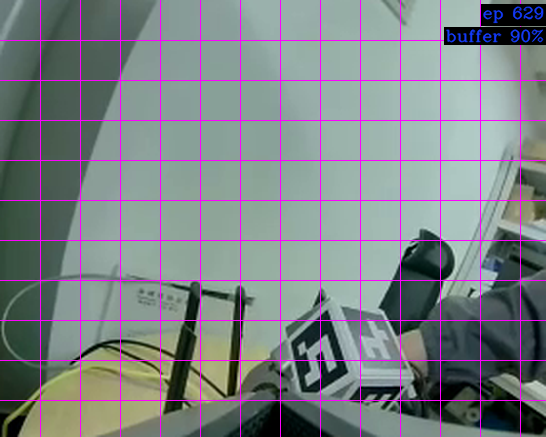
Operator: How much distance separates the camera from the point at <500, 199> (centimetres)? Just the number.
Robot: 167.7
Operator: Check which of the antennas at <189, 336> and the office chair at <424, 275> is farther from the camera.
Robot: office chair
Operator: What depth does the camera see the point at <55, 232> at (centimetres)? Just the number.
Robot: 45.9
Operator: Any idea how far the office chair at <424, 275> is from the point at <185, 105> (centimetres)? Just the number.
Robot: 117.3
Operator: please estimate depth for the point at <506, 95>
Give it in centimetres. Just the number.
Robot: 157.8
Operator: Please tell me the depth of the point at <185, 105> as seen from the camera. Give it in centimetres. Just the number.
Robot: 49.1
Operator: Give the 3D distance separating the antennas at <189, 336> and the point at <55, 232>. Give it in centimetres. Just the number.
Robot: 43.7
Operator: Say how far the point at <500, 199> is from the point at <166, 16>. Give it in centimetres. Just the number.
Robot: 211.6
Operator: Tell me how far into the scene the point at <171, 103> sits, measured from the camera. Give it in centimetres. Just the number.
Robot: 47.9
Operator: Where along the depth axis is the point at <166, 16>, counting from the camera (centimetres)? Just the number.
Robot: 43.1
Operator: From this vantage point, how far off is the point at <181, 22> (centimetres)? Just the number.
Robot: 44.7
